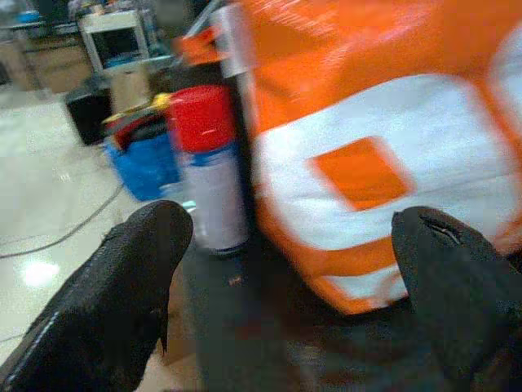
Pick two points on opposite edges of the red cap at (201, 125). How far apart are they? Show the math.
Physical size: about 6.1 cm
Opposite edges: (195, 86), (205, 151)
Apparent size = sqrt((205 - 195)^2 + (151 - 86)^2) = 66 px
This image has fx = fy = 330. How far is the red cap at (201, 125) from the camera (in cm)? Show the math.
Distance from the camera = focal length * physical size / apparent size = 330 * 6.1 / 66 = 30.5 cm
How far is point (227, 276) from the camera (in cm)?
41.6
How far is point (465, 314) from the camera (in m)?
0.07
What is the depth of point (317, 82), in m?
0.23
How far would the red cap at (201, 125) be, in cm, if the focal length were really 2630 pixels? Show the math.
Distance from the camera = focal length * physical size / apparent size = 2630 * 6.1 / 66 = 243.1 cm
